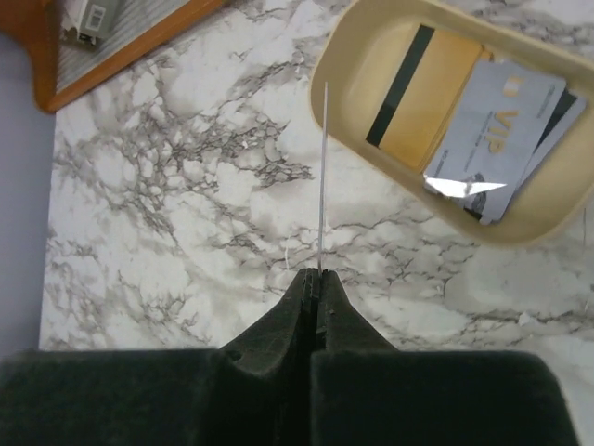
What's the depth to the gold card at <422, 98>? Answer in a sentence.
The distance from the camera to the gold card at <422, 98> comes out to 262 millimetres.
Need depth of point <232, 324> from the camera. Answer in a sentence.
Point <232, 324> is at a depth of 402 millimetres.
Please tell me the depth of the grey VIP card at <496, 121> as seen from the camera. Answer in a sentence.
The camera sees the grey VIP card at <496, 121> at a depth of 229 millimetres.
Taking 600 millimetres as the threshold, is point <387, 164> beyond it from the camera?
No.
